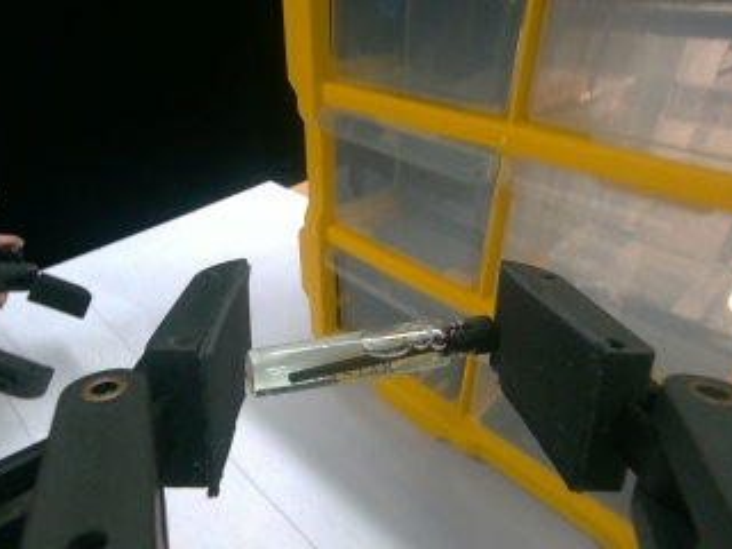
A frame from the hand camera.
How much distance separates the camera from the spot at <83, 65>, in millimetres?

997 mm

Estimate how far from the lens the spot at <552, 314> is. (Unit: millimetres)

80 mm

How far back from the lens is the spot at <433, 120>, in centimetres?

24.7 cm

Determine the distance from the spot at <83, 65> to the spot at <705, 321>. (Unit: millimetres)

1169 mm

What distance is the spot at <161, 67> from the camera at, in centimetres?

113.4 cm

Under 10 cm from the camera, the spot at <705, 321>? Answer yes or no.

no

